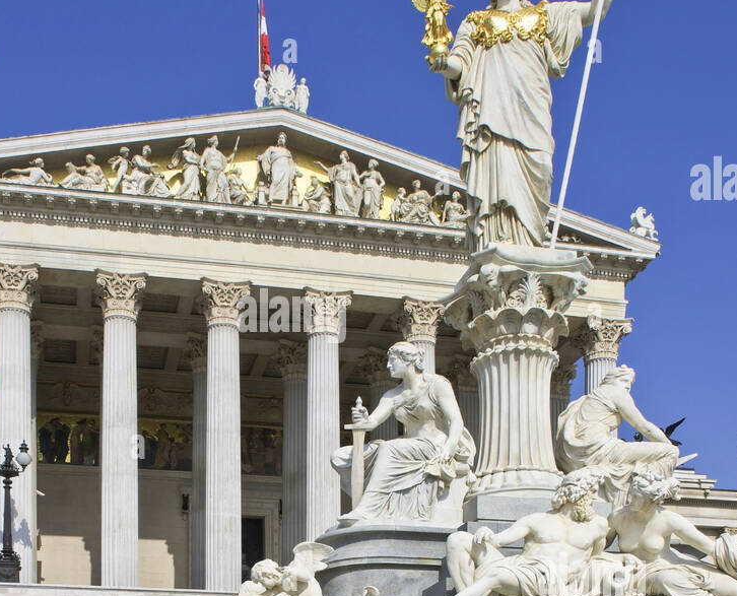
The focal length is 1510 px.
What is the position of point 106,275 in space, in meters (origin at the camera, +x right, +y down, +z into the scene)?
(-7.51, -0.65, 42.99)

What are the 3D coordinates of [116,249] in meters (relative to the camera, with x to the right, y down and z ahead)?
(-7.32, -1.42, 43.63)

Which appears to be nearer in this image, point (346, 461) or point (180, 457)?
point (346, 461)

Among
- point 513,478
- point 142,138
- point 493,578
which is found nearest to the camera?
point 493,578

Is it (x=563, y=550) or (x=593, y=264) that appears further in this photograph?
(x=593, y=264)

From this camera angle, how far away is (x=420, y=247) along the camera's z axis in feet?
152

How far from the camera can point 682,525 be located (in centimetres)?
1273

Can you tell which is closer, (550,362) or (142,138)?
(550,362)

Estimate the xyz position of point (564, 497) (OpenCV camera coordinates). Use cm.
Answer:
(165, 167, 1270)

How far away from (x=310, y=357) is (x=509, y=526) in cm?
3072

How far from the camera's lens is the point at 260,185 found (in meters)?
45.9

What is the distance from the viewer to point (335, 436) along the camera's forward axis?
43.7 meters

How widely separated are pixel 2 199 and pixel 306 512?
12.5 m

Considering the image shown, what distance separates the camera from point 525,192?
619 inches

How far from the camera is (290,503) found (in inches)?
1802

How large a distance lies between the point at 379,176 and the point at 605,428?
3268cm

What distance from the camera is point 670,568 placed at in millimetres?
12637

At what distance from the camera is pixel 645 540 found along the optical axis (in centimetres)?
1278

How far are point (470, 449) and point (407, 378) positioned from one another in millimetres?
974

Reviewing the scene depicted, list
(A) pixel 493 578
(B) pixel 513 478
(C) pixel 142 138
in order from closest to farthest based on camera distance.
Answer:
1. (A) pixel 493 578
2. (B) pixel 513 478
3. (C) pixel 142 138

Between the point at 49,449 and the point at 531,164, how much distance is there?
3813cm

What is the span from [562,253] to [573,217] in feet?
106

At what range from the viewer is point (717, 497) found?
2531 inches
